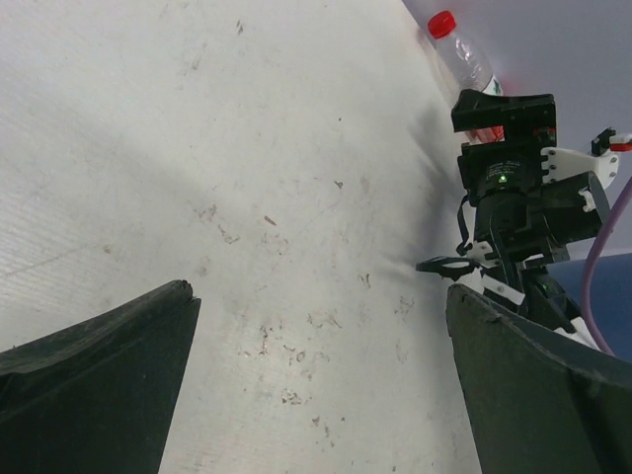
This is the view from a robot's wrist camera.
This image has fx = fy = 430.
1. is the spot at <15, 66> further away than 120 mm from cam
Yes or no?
Yes
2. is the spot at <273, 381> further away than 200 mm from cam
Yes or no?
Yes
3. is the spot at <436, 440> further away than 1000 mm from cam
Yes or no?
No
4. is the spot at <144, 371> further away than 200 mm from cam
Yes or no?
No
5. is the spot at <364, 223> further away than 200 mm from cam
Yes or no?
Yes
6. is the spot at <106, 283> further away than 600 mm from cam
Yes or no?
No
